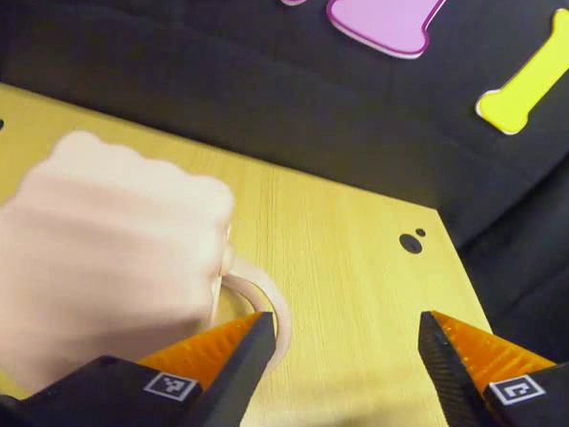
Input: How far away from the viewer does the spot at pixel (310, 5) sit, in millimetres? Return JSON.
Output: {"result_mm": 245}
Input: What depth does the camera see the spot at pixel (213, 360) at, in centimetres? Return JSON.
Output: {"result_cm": 9.6}
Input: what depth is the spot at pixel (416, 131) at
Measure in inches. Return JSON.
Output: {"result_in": 15.4}
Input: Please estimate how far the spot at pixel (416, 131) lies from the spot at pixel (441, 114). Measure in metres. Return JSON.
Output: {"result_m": 0.047}
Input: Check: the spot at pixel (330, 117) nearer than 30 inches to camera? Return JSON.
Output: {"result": true}
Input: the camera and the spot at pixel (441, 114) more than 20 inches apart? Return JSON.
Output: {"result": false}
